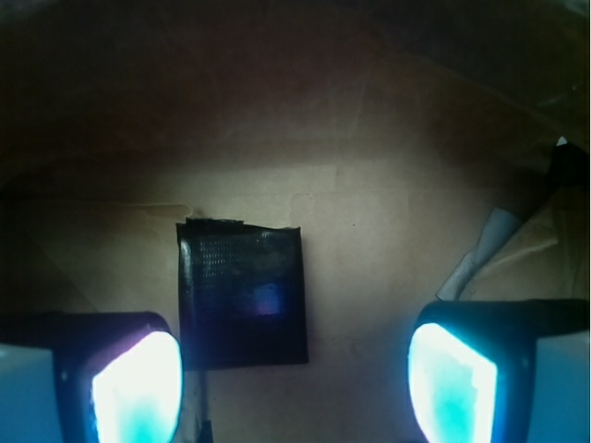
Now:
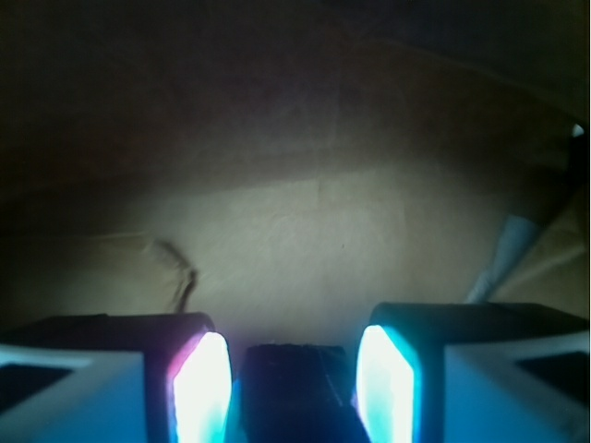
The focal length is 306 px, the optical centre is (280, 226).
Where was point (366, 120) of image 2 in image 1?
[384, 116]
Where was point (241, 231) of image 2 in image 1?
[265, 206]
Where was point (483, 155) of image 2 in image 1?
[478, 155]
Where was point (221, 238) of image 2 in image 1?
[247, 212]
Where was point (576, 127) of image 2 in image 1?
[560, 138]
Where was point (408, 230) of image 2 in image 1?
[410, 214]
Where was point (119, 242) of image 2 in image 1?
[151, 210]
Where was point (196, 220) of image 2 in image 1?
[224, 194]
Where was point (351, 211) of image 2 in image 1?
[363, 195]
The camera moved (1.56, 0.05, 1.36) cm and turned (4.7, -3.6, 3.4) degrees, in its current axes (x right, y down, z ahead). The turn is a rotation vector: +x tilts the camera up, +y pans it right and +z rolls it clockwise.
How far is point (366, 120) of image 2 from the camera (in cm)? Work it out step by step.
In image 1: (384, 116)
Lens distortion: small
With the camera's turn undone = (384, 116) rotated by (-4.7, 3.6, -3.4) degrees = (397, 135)
Disparity in x = 397 - 366 = 31 px
Pixels from centre = 397 - 280 = 117 px
Depth = (focal length * move right - pixels from centre * move ahead) / disparity = (306 * 1.56 - 117 * 1.36) / 31 = (477.36 - 159.12) / 31 = 318.24 / 31 = 10.3 cm
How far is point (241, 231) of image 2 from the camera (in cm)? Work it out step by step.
In image 1: (265, 206)
Lens distortion: small
With the camera's turn undone = (265, 206) rotated by (-4.7, 3.6, -3.4) degrees = (284, 231)
Disparity in x = 284 - 241 = 43 px
Pixels from centre = 284 - 280 = 4 px
Depth = (focal length * move right - pixels from centre * move ahead) / disparity = (306 * 1.56 - 4 * 1.36) / 43 = (477.36 - 5.44) / 43 = 471.92 / 43 = 11.0 cm
